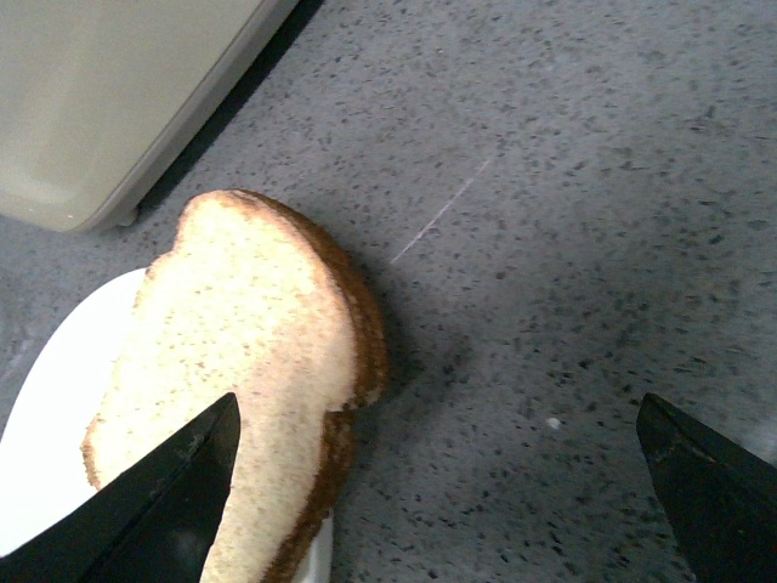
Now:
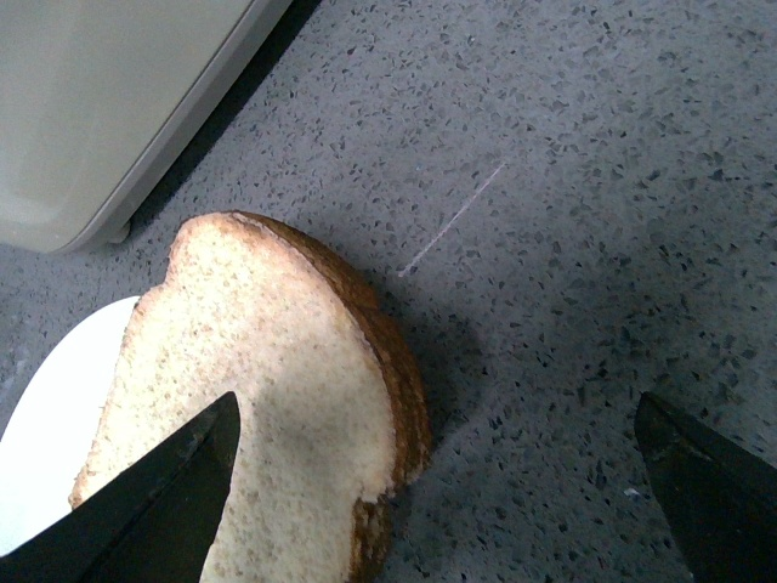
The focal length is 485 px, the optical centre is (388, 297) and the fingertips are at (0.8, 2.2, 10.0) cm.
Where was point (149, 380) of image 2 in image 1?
[157, 335]
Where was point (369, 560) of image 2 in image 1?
[336, 464]
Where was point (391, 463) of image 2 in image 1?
[353, 380]
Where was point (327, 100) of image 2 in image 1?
[317, 100]
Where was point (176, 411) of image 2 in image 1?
[180, 359]
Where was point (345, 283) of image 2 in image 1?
[323, 245]
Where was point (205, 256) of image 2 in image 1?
[209, 227]
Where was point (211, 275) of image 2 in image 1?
[213, 242]
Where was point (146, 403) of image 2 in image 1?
[153, 355]
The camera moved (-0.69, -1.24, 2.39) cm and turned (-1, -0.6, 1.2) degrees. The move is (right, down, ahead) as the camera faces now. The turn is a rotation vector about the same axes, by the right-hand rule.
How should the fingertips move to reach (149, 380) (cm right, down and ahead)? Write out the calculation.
In image 1: (157, 335)
Lens distortion: small
With the camera's turn undone = (157, 335) rotated by (1, 0.6, -1.2) degrees = (164, 331)
Shift in y = 331 - 380 = -49 px
Pixels from centre = 331 - 297 = 34 px
Depth = (focal length · move down - pixels from centre · move ahead) / shift = (485 · (-1.24) - 34 · 2.39) / (-49) = (-601.4 - 81.26) / (-49) = -682.66 / (-49) = 13.9 cm
Right of the camera = (x - centre x) · depth / focal length = (149 - 388) · 13.9 / 485 = -6.8 cm
Down from the camera = (y - centre y) · depth / focal length = (380 - 297) · 13.9 / 485 = 2.4 cm
Offset = (right, down, depth) - fingertips = (-6.8, 2.4, 13.9) - (0.8, 2.2, 10.0) = (-7.6, 0.2, 3.9) cm
Would closing now pinch that exact spot? no
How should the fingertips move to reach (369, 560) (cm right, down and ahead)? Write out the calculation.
In image 1: (336, 464)
Lens distortion: small
With the camera's turn undone = (336, 464) rotated by (1, 0.6, -1.2) degrees = (345, 455)
Shift in y = 455 - 560 = -105 px
Pixels from centre = 455 - 297 = 158 px
Depth = (focal length · move down - pixels from centre · move ahead) / shift = (485 · (-1.24) - 158 · 2.39) / (-105) = (-601.4 - 377.62) / (-105) = -979.02 / (-105) = 9.3 cm
Right of the camera = (x - centre x) · depth / focal length = (369 - 388) · 9.3 / 485 = -0.4 cm
Down from the camera = (y - centre y) · depth / focal length = (560 - 297) · 9.3 / 485 = 5.0 cm
Offset = (right, down, depth) - fingertips = (-0.4, 5.0, 9.3) - (0.8, 2.2, 10.0) = (-1.2, 2.8, -0.7) cm
Would closing now pinch that exact spot? no
